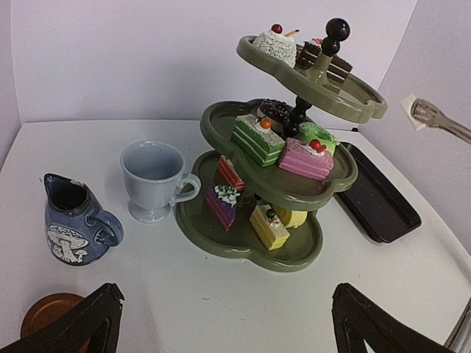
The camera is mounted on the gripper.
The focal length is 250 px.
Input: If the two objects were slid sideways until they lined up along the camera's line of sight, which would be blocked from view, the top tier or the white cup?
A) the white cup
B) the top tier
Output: A) the white cup
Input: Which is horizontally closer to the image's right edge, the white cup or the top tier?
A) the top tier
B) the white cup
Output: A) the top tier
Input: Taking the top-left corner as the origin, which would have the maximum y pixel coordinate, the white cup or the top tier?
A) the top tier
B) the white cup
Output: B) the white cup
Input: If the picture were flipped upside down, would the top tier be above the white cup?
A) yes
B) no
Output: B) no
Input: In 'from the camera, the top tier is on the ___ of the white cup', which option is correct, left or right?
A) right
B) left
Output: A) right
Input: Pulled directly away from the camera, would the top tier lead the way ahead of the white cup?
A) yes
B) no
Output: B) no
